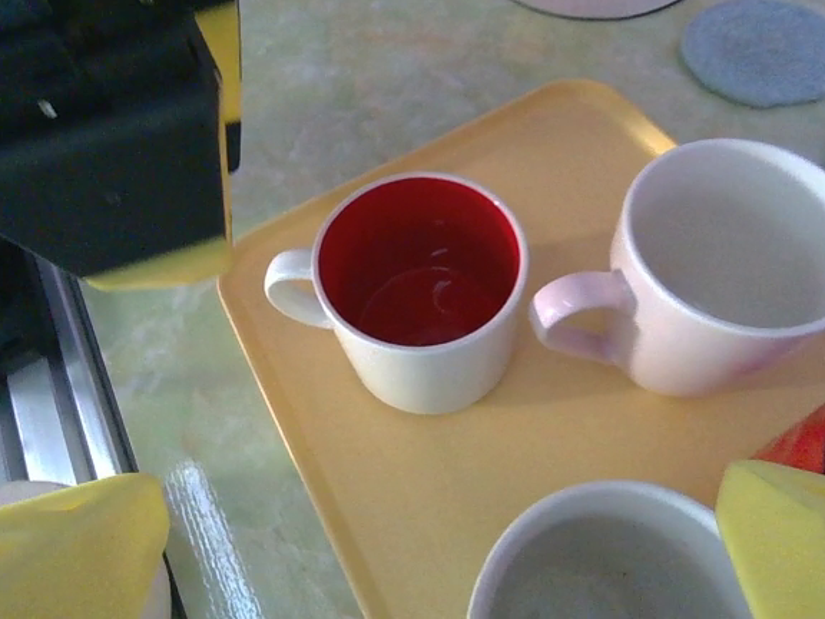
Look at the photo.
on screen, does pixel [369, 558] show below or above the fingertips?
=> below
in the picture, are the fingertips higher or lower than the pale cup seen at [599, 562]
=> higher
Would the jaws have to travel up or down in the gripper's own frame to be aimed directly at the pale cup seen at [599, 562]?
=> down
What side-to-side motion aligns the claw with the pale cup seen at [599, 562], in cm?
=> right 6.3 cm
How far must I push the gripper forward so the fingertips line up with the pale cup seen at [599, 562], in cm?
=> 7.8 cm
